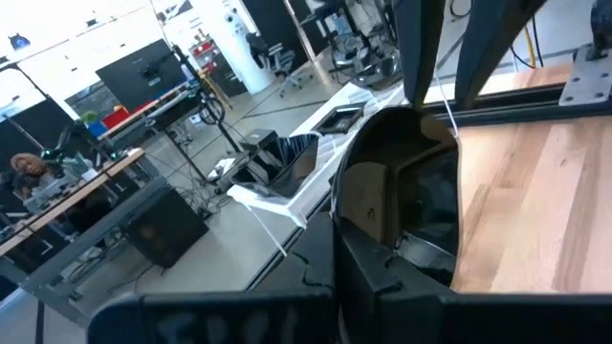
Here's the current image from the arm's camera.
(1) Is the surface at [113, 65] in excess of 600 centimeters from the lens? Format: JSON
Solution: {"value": false}
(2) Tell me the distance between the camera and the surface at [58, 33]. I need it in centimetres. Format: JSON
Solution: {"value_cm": 401}
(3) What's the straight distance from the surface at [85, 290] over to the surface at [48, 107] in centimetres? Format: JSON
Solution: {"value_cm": 205}
